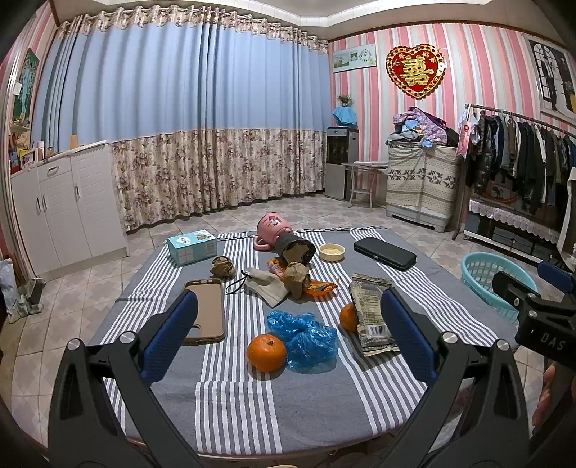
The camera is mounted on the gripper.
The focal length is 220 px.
Which is further off, the table at column 238, row 403 or pixel column 374, row 364?
pixel column 374, row 364

Identify whichever of pixel column 280, row 284 and pixel column 254, row 125 lies farther from the camera.
pixel column 254, row 125

How far from pixel column 280, row 284 is the table at column 238, row 403 (cm)?
23

Is it the case that pixel column 289, row 83 lies farther from the camera than pixel column 332, row 282? (yes/no)
yes

For this image, determine the depth of pixel column 267, row 100. In cm, please.
247

If I drew a straight line from pixel column 254, row 125 to pixel column 267, row 100, how long would it be (cm)?
39

